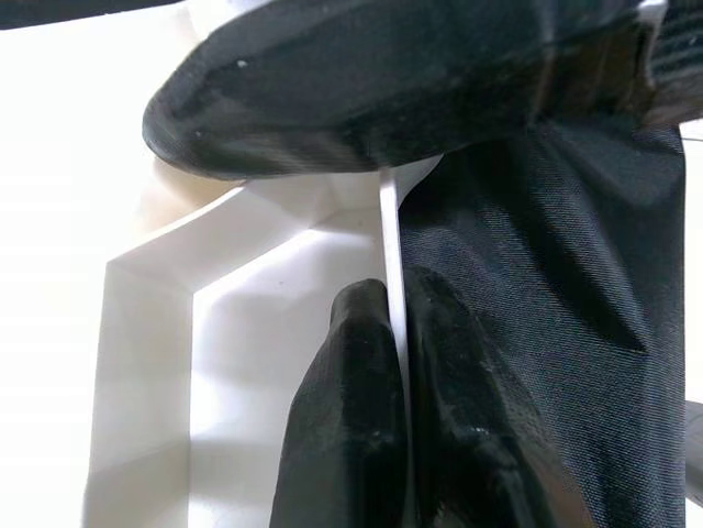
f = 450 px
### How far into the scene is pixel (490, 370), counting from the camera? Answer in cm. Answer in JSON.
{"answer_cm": 6.2}

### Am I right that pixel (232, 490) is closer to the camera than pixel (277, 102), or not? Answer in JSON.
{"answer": false}

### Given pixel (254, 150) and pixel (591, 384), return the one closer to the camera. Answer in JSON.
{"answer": "pixel (254, 150)"}

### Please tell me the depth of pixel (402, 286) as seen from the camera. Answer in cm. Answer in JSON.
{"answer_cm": 8.0}

